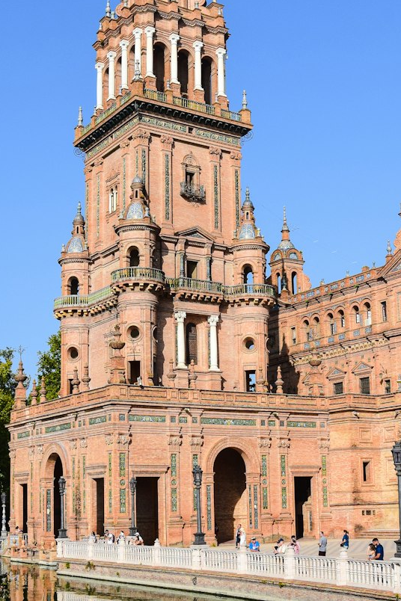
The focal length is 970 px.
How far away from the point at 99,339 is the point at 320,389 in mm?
13322

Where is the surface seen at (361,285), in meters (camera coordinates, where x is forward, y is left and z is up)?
(62.58, -10.46, 0.99)

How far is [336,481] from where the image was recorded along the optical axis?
55381 millimetres

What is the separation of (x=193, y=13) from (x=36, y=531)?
3359 centimetres

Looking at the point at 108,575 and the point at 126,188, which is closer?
the point at 108,575

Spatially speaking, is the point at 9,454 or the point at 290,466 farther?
the point at 9,454

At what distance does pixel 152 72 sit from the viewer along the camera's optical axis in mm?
59413

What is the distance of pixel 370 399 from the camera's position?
5618 centimetres

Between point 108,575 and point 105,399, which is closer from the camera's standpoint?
point 108,575

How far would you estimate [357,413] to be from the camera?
182 feet

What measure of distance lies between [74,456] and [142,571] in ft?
50.8

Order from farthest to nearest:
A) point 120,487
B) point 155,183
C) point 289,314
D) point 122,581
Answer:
point 289,314 → point 155,183 → point 120,487 → point 122,581

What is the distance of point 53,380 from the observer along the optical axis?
257 ft

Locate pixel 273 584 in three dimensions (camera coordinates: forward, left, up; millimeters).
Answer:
(30063, -2243, -8685)

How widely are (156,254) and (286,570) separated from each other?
2838 cm

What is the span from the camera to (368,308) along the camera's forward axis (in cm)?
6232

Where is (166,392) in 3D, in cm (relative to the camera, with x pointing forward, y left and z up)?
(4912, 169, -458)

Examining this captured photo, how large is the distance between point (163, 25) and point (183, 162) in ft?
29.9

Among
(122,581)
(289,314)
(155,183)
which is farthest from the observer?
(289,314)

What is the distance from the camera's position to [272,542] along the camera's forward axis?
5128 cm

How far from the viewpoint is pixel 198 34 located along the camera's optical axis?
62.2 meters

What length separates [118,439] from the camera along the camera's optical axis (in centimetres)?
4692

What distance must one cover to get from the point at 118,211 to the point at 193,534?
2003 centimetres
